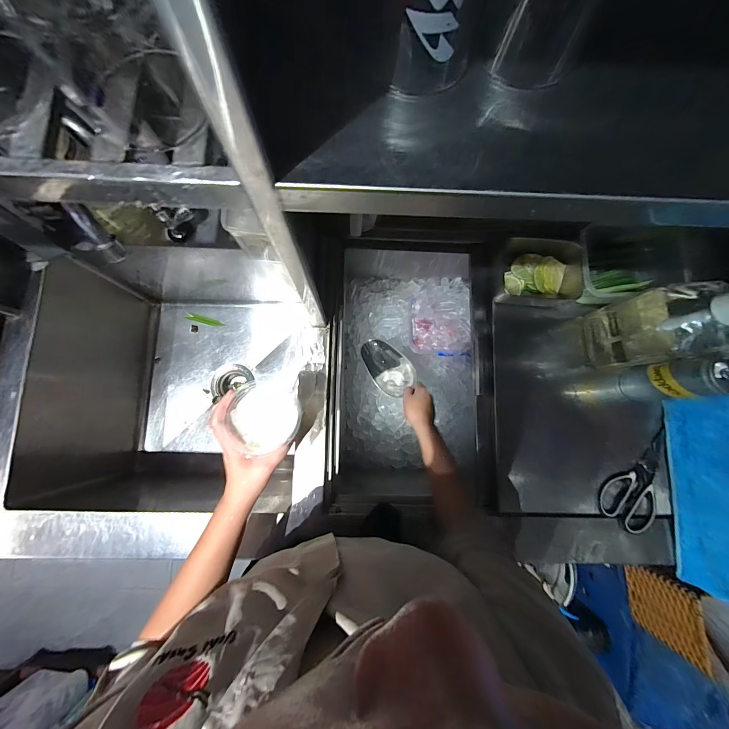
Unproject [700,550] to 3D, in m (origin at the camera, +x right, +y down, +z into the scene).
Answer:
(0.546, 0.302, 0.506)

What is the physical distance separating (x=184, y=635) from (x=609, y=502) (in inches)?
24.44

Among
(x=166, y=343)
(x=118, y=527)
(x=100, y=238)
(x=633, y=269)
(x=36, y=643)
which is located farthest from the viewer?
(x=36, y=643)

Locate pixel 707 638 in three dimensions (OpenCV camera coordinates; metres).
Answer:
(0.574, 0.459, 0.521)

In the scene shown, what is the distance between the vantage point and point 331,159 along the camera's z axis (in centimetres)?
19.8

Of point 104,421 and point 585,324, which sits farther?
point 104,421

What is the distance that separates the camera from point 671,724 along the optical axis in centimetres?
63.3

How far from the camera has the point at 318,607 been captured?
248 mm

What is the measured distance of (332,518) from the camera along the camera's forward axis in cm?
50.4

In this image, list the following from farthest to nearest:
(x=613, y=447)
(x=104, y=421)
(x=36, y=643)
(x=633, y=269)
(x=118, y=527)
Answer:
(x=36, y=643) > (x=104, y=421) > (x=633, y=269) > (x=613, y=447) > (x=118, y=527)

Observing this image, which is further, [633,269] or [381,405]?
[381,405]

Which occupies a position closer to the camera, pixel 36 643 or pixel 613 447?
pixel 613 447

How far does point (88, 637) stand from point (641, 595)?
1951 millimetres

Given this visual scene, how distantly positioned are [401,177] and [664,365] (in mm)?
526

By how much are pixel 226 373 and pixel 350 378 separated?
1.102ft

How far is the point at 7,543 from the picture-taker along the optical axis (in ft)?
1.597

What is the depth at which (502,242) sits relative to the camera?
1.857ft

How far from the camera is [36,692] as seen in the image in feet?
3.221

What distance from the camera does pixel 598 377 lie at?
55.2 centimetres

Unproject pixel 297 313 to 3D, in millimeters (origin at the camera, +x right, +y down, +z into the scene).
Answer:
(-186, -142, 868)

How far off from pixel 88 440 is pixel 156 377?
0.217 meters

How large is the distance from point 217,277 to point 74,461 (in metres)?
0.526

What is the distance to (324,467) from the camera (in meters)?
0.521
